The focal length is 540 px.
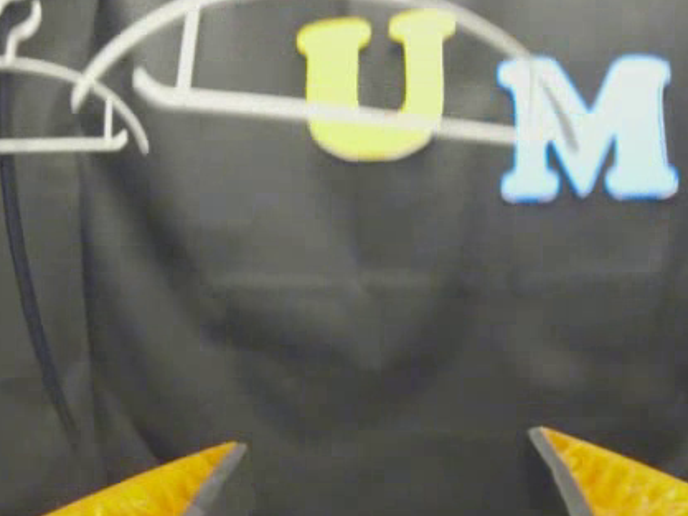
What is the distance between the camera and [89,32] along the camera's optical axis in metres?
1.041

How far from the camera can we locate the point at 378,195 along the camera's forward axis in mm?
979

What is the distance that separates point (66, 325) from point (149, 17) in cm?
79.2

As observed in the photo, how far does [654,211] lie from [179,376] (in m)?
1.029

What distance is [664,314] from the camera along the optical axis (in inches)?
35.04

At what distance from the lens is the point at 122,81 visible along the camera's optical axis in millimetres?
1021

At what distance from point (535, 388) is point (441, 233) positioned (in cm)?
39.6

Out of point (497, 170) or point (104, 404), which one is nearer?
point (497, 170)

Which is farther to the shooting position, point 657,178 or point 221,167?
point 221,167

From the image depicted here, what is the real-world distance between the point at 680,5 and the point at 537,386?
0.908m

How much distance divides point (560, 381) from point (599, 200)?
15.99 inches

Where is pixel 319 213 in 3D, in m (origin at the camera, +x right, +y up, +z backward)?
(-0.048, 0.096, -1.003)

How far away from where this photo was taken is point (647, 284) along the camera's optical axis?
88.8 cm

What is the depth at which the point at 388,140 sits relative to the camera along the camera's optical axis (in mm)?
959

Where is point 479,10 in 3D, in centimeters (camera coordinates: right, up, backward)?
(25.7, 53.5, -88.1)

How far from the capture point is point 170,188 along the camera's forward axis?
1040 mm

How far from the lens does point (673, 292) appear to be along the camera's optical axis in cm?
88.0

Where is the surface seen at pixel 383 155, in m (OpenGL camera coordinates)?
(0.074, 0.217, -0.969)

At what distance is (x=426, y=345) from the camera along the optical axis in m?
0.987

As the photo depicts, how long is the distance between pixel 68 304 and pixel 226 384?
15.74 inches
